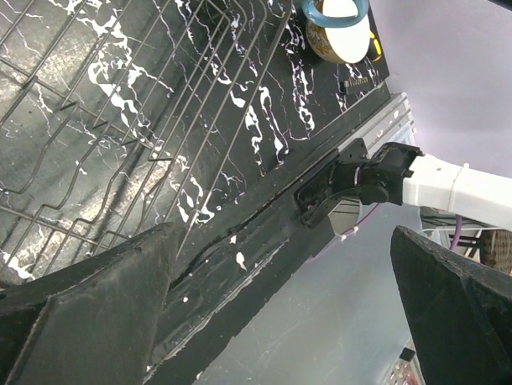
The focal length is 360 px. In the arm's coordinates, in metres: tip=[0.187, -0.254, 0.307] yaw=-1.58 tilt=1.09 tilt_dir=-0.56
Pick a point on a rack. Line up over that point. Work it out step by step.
Rack: at (107, 108)
Going straight down, the gripper lands at: (76, 200)
Offset right in the picture ~ 0.028 m
Offset up in the picture ~ 0.095 m
Picture right, in the arm's axes = (cos(yaw), sin(yaw)) = (cos(-1.58), sin(-1.58)) = (-0.009, -1.000)
Picture up, in the arm's axes = (-sin(yaw), cos(yaw)) = (1.000, -0.009)
Move = offset right * picture right + offset up * picture up = 0.028 * (-0.009, -1.000) + 0.095 * (1.000, -0.009) = (0.095, -0.029) m
Goal = tip + move = (0.187, -0.254) + (0.095, -0.029) = (0.282, -0.283) m
Length of the move = sqrt(0.095**2 + (-0.029)**2) = 0.099 m
Lined up before moving (within 0.02 m)? 0.099 >= 0.02, so no
